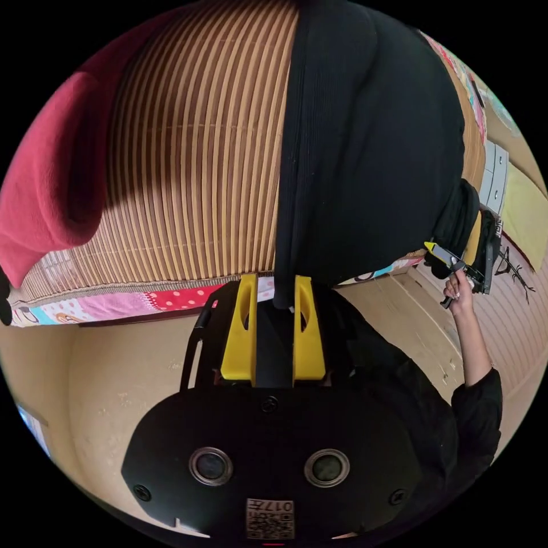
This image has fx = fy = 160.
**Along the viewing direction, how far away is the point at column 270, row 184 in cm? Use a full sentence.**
The point at column 270, row 184 appears at a camera distance of 11.3 cm.

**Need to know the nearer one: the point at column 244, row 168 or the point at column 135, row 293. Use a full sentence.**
Between the point at column 244, row 168 and the point at column 135, row 293, the one closer to the camera is the point at column 244, row 168.

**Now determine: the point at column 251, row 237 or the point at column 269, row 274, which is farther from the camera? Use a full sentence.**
Looking at the point at column 251, row 237 and the point at column 269, row 274, the one further back is the point at column 269, row 274.

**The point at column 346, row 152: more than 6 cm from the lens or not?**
yes

